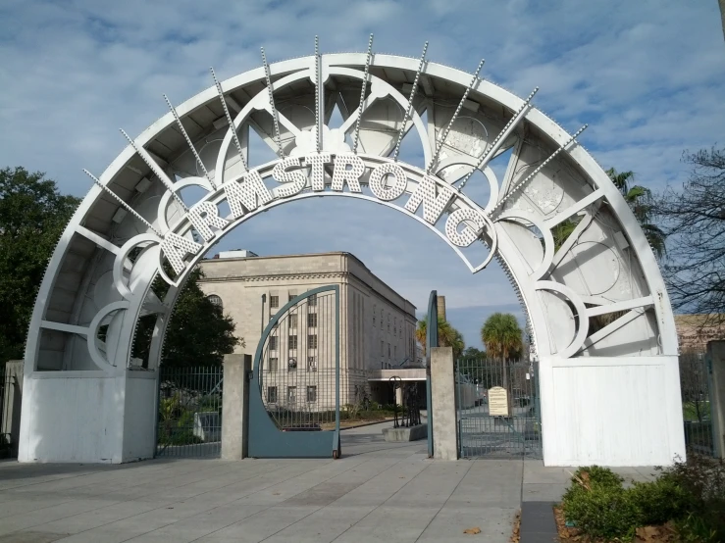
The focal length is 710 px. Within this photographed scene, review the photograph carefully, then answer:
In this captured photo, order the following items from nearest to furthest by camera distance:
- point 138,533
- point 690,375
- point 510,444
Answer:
point 138,533 < point 690,375 < point 510,444

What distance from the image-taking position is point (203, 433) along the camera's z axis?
71.8 feet

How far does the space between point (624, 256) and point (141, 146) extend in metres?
11.4

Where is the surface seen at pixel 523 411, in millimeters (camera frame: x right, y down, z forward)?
(4066, 3533, 17844)

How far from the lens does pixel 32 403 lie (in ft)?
55.9

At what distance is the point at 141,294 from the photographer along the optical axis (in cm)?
1689

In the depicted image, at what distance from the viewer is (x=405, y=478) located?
44.1ft

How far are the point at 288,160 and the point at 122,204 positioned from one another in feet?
14.5

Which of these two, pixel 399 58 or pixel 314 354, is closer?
pixel 399 58

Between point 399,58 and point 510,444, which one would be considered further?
point 510,444

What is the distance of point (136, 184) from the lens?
18.1m

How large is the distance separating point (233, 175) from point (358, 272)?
40.0 m

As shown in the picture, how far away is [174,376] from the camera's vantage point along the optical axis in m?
18.6

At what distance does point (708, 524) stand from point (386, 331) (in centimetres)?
6079

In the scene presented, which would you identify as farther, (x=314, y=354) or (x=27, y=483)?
(x=314, y=354)

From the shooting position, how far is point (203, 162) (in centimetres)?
1798

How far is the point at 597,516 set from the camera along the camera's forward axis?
7.54m

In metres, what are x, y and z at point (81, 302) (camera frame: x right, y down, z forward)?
(-7.25, 0.80, 18.23)

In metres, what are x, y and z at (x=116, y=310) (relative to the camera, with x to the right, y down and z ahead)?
(-5.99, 0.94, 17.17)

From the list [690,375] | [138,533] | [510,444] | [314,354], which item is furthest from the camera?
[314,354]

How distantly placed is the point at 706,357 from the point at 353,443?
12.5 metres

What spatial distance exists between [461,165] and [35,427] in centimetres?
1194

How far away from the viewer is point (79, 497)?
11.8 metres
